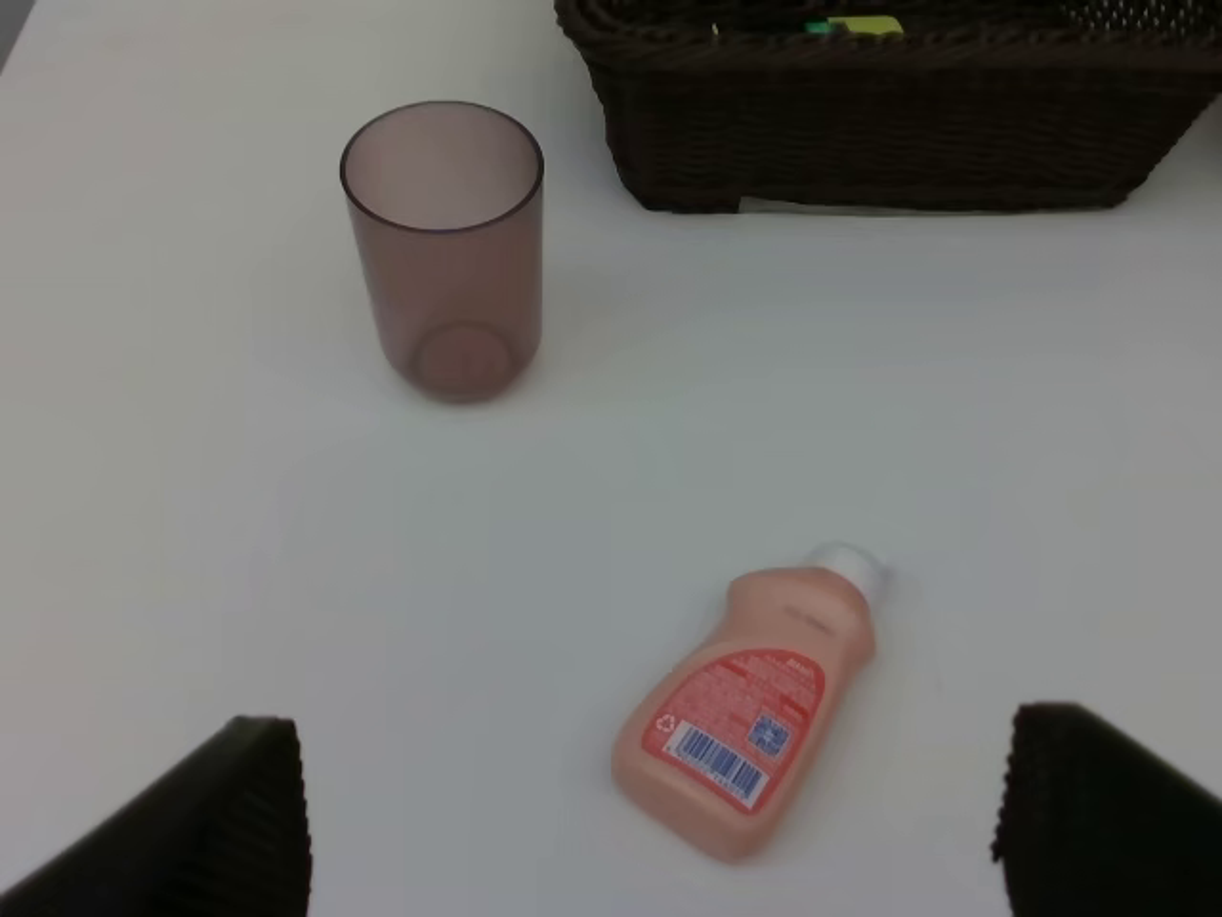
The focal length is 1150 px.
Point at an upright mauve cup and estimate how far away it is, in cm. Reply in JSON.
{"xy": [445, 249], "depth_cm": 38.4}
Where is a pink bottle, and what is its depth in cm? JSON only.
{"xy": [751, 707], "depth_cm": 36.2}
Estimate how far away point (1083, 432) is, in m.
0.471
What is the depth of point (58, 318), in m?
0.478
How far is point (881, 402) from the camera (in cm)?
47.6
